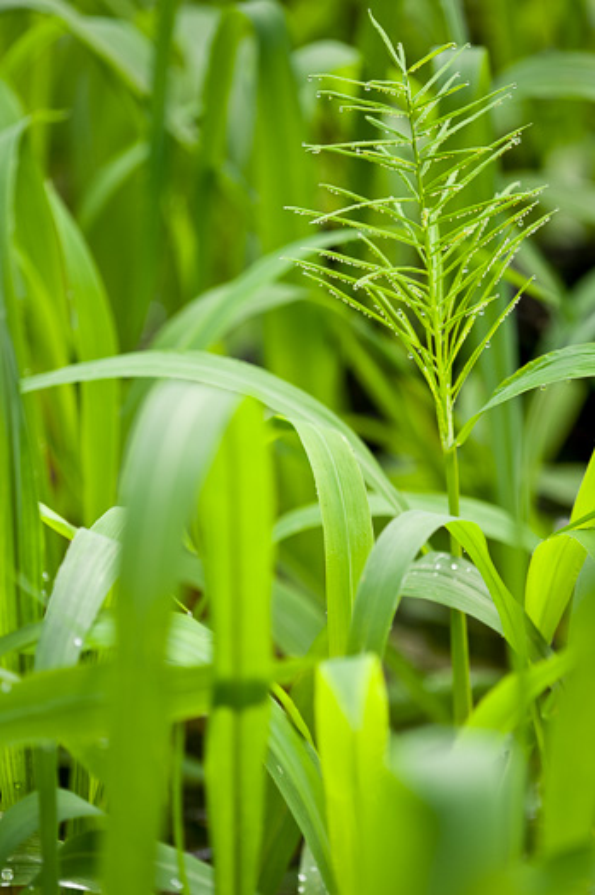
> From where this photo was taken, how far away is the slender green stem at (457, 616)?
About 492 mm.
> From where this photo was taken, how far away is the curved grass leaf at (231, 382)?
About 506 mm.
> From where this photo was taken, how far away is the grass blade at (340, 524)?
About 466 mm.
> From where this photo was taken, how far away is pixel (142, 607)?
About 352 mm.
> From where this photo was taken, how far away is pixel (375, 578)?
About 429 mm.
> From where this photo was taken, how far away is pixel (178, 503)?
About 361 mm.
> Depth reading at pixel (583, 742)?
Looks like 384 mm.
